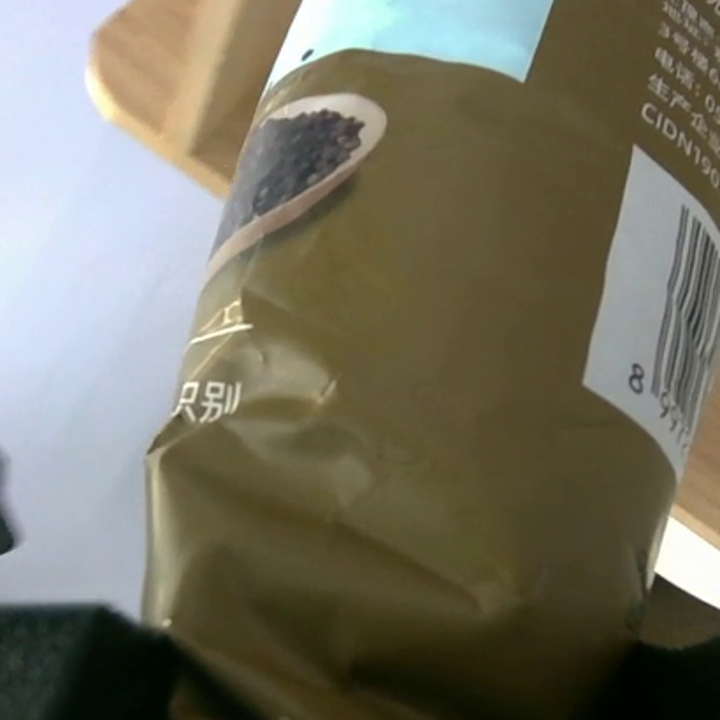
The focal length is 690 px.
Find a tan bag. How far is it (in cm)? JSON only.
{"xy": [494, 211], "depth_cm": 7.9}
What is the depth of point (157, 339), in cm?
58.8
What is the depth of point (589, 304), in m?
0.081
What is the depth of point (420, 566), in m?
0.065
